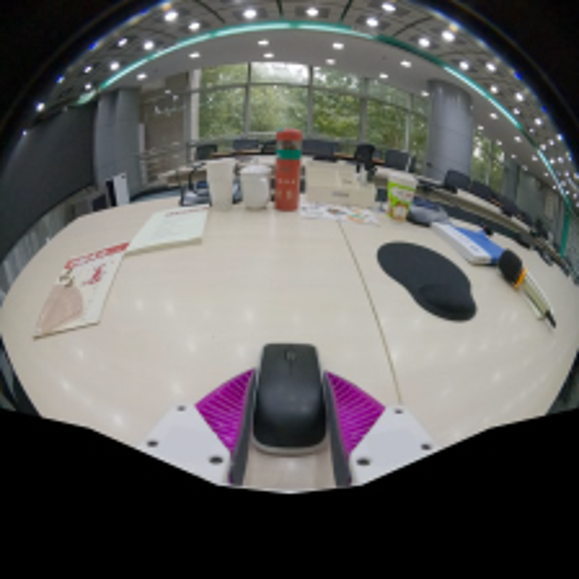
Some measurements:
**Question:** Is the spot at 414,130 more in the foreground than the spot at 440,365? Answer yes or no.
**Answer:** No.

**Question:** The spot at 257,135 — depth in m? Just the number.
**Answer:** 4.21

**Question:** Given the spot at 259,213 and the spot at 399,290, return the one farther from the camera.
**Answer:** spot at 259,213

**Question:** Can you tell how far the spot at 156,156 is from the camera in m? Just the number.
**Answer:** 3.99

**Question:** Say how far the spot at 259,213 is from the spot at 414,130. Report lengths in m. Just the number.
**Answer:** 6.12

